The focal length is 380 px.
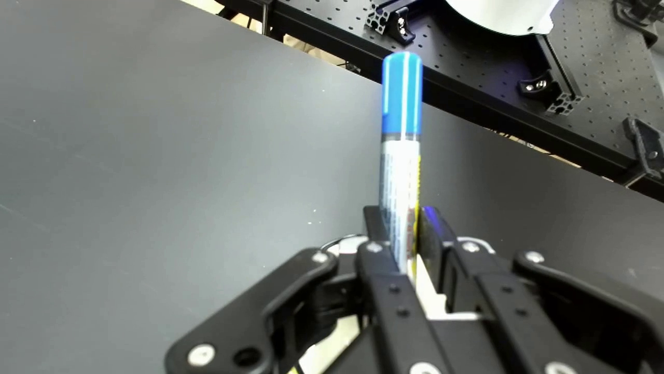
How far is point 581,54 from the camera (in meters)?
0.609

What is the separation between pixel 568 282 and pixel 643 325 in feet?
0.062

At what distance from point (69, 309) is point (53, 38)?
0.901ft

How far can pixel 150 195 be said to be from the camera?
0.959ft

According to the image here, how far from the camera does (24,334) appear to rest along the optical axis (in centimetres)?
22.2

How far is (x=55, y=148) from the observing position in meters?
0.297

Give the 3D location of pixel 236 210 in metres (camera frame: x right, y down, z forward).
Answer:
(-0.077, 0.017, 0.302)

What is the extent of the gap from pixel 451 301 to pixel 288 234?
7.34 inches

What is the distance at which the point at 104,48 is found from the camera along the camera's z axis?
373 mm

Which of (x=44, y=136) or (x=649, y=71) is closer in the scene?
(x=44, y=136)

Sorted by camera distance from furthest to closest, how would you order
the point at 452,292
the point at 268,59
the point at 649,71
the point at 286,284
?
the point at 649,71, the point at 268,59, the point at 452,292, the point at 286,284

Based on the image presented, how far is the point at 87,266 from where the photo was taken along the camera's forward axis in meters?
0.252

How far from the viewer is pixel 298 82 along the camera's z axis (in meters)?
0.410

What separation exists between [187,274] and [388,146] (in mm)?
176

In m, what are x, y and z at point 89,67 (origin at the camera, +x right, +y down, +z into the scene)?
(-0.227, -0.112, 0.353)

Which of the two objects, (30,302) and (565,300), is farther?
(30,302)

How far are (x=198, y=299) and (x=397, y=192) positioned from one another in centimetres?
16.7

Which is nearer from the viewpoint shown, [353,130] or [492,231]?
[492,231]

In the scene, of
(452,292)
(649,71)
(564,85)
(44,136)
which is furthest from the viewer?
(649,71)

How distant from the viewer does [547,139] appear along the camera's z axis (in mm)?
490

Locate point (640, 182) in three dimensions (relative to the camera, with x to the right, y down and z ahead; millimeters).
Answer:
(376, -8, 467)

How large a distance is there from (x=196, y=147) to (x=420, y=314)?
0.286 m

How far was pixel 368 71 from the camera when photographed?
50.9 centimetres
